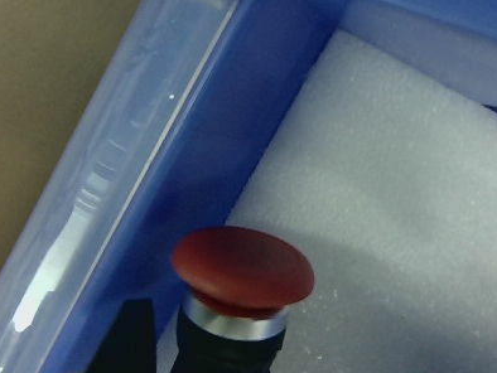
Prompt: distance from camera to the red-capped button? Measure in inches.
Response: 5.7 inches

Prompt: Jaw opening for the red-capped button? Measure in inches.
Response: 1.4 inches

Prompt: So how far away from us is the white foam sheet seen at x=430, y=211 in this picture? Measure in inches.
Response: 7.2 inches

